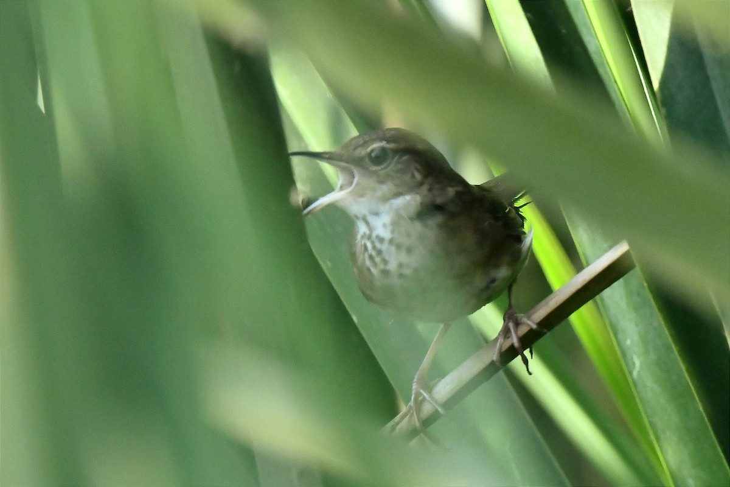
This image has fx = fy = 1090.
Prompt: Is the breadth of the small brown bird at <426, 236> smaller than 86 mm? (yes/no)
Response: yes

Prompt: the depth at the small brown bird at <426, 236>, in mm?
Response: Close to 240 mm.

